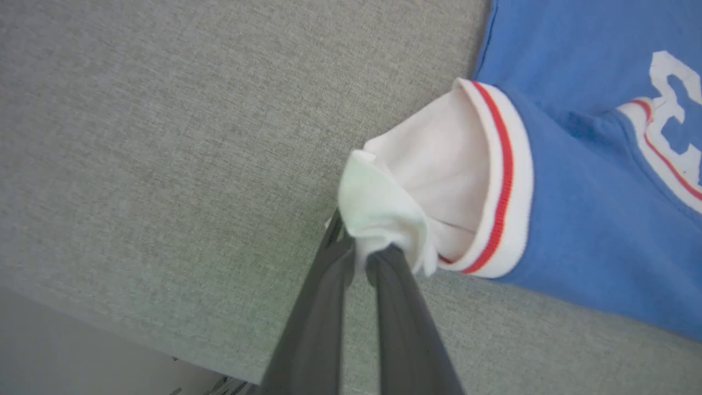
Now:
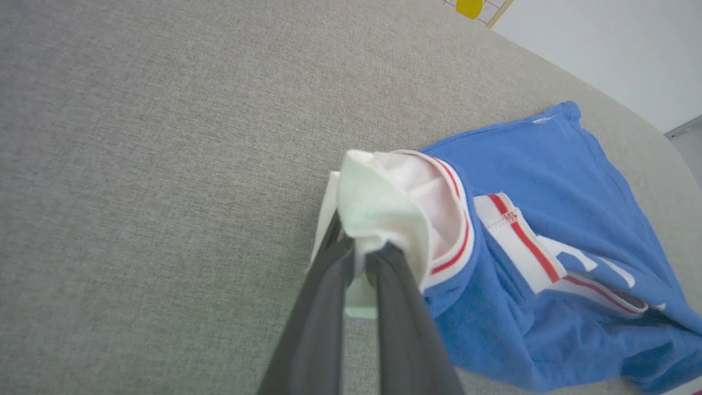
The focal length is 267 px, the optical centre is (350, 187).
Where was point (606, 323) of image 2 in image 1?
out of view
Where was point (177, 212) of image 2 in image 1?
[402, 78]
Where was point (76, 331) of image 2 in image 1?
[308, 174]
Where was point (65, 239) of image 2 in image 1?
[301, 83]
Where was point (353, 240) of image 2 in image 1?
on the gripper
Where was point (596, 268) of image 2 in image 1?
out of view
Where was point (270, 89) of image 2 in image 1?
out of view
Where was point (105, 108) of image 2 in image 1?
out of view
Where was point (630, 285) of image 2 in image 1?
out of view
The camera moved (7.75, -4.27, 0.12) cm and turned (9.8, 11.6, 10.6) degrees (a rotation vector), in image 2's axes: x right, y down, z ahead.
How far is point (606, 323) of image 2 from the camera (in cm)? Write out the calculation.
Same point in image 1: out of view, so can't triangulate
Estimated depth ~ 17.9 cm
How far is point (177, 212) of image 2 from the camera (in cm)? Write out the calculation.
Same point in image 1: (402, 78)
Lens distortion: small
Without the rotation = (402, 78) rotated by (-9.8, -11.6, -10.6) degrees = (331, 127)
Disparity in x = 331 - 177 = 154 px
Pixels from centre = 331 - 350 = -19 px
Depth = (focal length * move right - pixels from centre * move ahead) / disparity = (267 * 7.75 - (-19) * 0.12) / 154 = (2069.25 - (-2.28)) / 154 = 2071.53 / 154 = 13.5 cm
